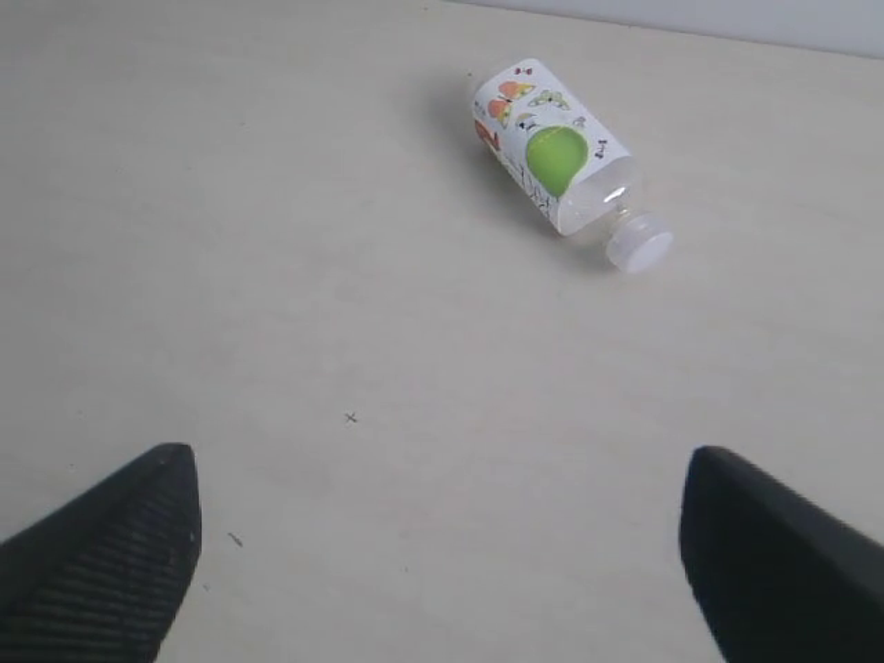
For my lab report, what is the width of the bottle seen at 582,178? 6.8 cm
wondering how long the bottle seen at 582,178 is 18.3 cm
